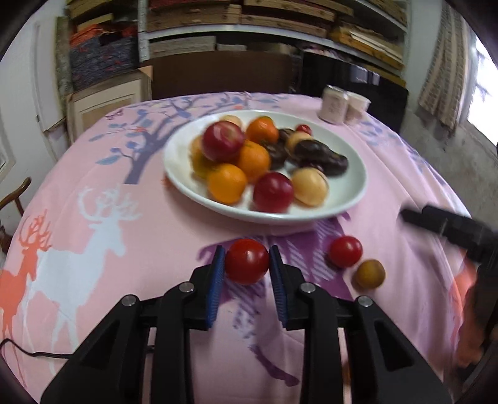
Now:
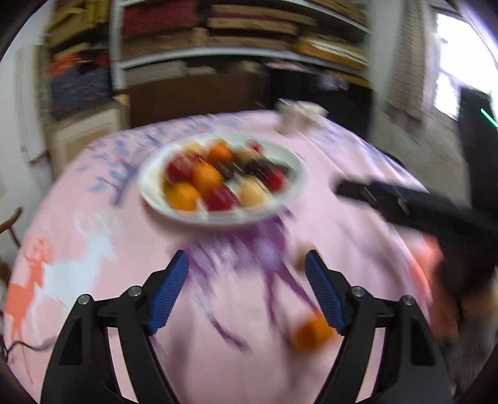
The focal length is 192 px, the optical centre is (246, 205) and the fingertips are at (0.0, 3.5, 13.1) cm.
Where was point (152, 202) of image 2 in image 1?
[179, 183]
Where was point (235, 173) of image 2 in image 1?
[286, 158]
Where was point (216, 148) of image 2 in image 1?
[264, 125]
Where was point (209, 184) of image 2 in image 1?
[257, 167]
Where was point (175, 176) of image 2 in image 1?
[218, 153]
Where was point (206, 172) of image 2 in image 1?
[256, 151]
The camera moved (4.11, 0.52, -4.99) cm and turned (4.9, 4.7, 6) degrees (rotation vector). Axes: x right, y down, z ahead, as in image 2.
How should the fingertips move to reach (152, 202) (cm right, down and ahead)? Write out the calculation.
Same point in image 1: (179, 183)
Lens distortion: too large to triangulate
Depth ≈ 20.9 cm
Right of the camera ≈ -11.2 cm
Down from the camera ≈ -0.3 cm
From the fingertips = (right, down, depth) − fingertips = (-11.2, -0.3, 20.9) − (0.0, 3.5, 13.1) = (-11.2, -3.8, 7.8) cm
Is that point where the fingertips would close? no
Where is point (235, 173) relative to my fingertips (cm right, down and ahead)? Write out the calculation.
Same point in image 1: (286, 158)
Lens distortion: small
With the camera's turn undone = (286, 158) rotated by (-4.9, -4.7, -6) degrees = (265, 173)
Disparity in x = 265 − 235 = 30 px
Pixels from centre = 265 − 246 = 19 px
Depth = (focal length × move right − pixels from centre × move ahead) ÷ disparity = (192 × 4.11 − 19 × (-4.99)) ÷ 30 = (789.12 − (-94.81)) ÷ 30 = 883.93 ÷ 30 = 29.5 cm
Right of the camera = (x − centre x) × depth ÷ focal length = (235 − 246) × 29.5 ÷ 192 = -1.7 cm
Down from the camera = (y − centre y) × depth ÷ focal length = (173 − 205) × 29.5 ÷ 192 = -4.9 cm
From the fingertips = (right, down, depth) − fingertips = (-1.7, -4.9, 29.5) − (0.0, 3.5, 13.1) = (-1.7, -8.4, 16.4) cm
Is that point where the fingertips would close? no
